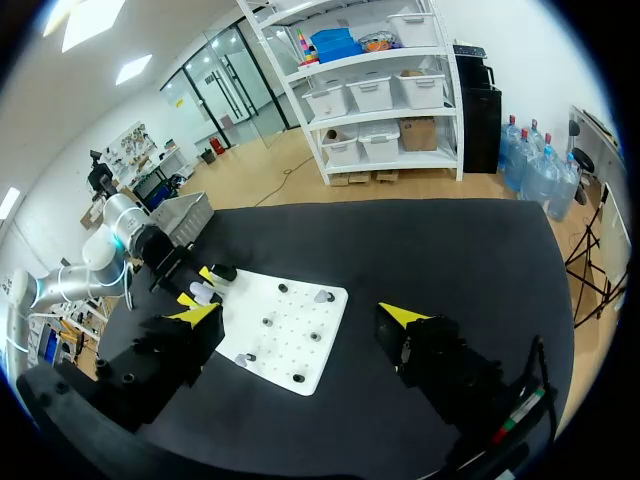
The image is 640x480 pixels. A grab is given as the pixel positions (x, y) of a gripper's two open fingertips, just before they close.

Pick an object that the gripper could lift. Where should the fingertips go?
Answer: [[242, 351], [259, 373]]

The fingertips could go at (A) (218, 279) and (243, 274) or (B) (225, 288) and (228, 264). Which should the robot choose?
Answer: B

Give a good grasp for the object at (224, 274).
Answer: [[223, 291], [237, 263]]

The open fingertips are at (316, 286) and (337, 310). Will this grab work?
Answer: Yes

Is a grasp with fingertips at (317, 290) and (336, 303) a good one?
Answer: Yes

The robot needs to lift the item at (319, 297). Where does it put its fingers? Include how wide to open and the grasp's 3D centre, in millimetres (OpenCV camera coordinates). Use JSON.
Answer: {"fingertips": [[322, 288], [325, 308]], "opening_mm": 32, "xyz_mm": [23, 92, 287]}

